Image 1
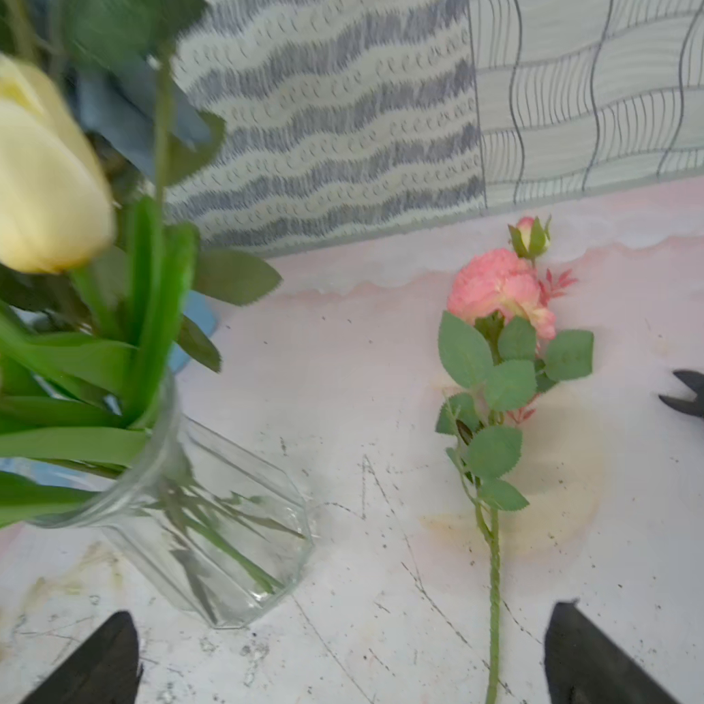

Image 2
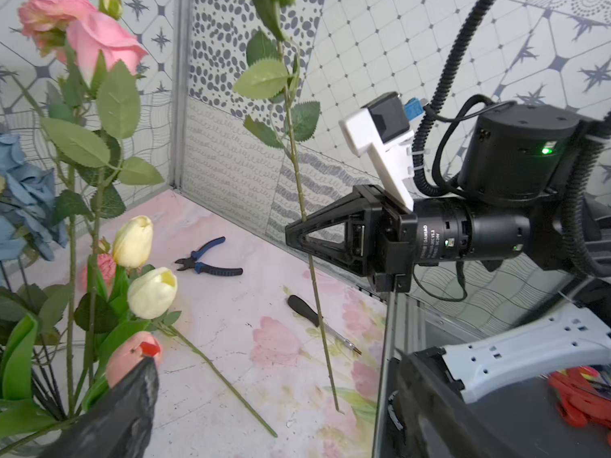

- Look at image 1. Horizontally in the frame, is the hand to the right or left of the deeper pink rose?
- left
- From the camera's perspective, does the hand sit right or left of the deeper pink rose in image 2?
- right
